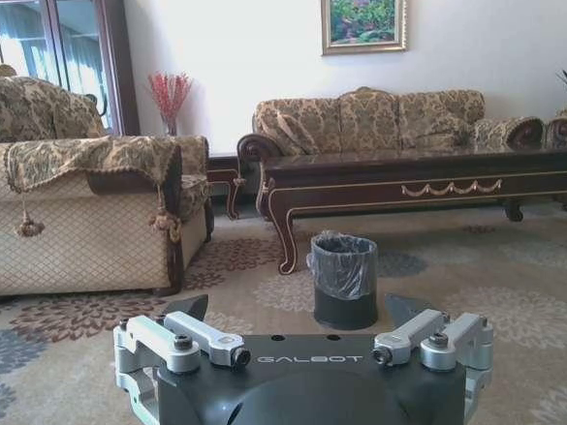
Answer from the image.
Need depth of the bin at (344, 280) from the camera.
48.0 inches
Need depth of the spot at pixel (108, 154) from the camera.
52.1 inches
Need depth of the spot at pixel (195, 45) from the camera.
137.1 inches
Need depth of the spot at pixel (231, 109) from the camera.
141.9 inches
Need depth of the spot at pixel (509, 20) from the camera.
137.9 inches
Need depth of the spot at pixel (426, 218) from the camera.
107.1 inches
